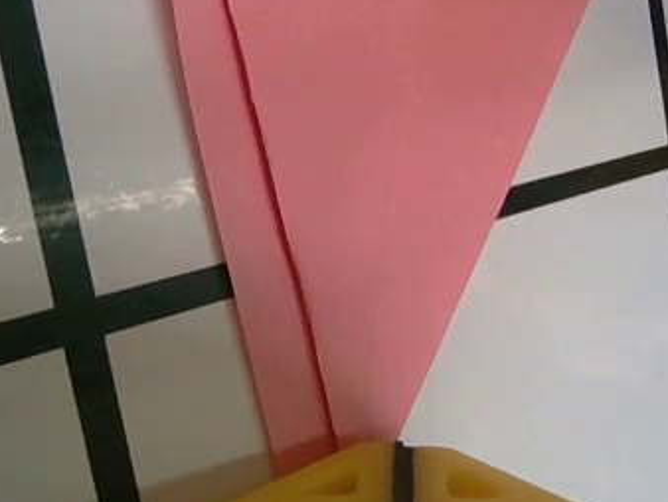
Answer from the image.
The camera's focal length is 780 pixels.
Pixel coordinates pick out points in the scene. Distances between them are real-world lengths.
Going straight from the spot at pixel x=18, y=66 to the spot at pixel x=131, y=499 covers 4.5 centimeters.
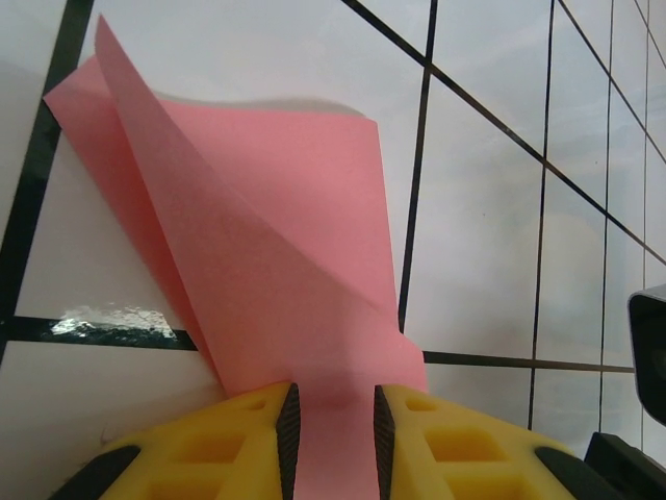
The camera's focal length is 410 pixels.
Going straight from the spot at pixel x=123, y=353 to the spot at pixel x=44, y=376 covers 1.3 centimeters.
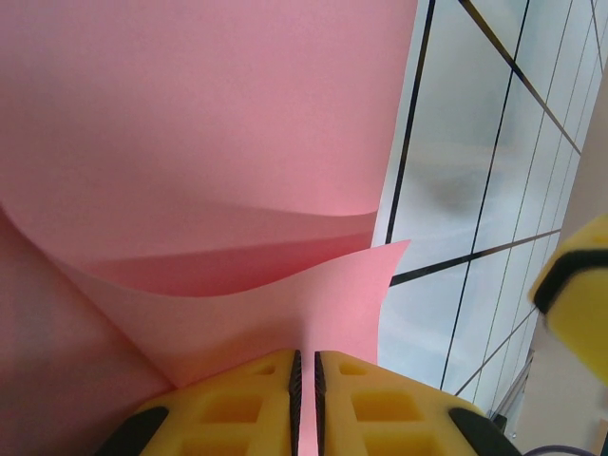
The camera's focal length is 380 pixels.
Going straight from the spot at pixel x=568, y=51 to the spot at pixel x=467, y=408 covers 32.5 centimeters.
